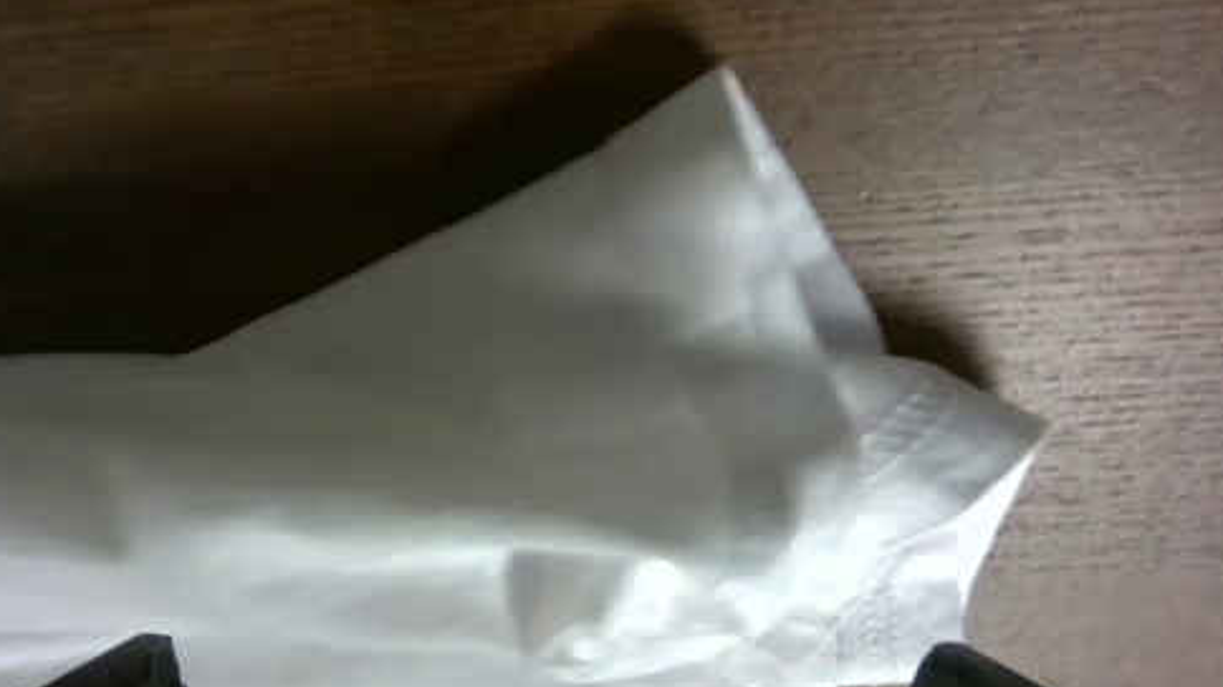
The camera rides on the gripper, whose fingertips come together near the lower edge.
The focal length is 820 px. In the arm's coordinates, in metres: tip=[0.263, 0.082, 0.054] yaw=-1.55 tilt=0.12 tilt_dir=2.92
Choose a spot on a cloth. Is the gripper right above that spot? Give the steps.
Cloth: at (567, 471)
Going straight down, the gripper lands at: (555, 459)
Offset right in the picture ≈ 0.002 m
Offset up in the picture ≈ -0.002 m
Picture right, in the arm's axes = (cos(yaw), sin(yaw)) = (cos(-1.55), sin(-1.55)) = (0.021, -1.000)
Picture up, in the arm's axes = (-sin(yaw), cos(yaw)) = (1.000, 0.021)
Move = offset right · picture right + offset up · picture up = 0.002 · (0.021, -1.000) + (-0.002) · (1.000, 0.021) = (-0.002, -0.002) m
Goal = tip + move = (0.263, 0.082) + (-0.002, -0.002) = (0.261, 0.080) m
Distance to move = √((-0.002)² + (-0.002)²) = 0.003 m
Lined up (within 0.02 m)? 0.003 < 0.02, so yes
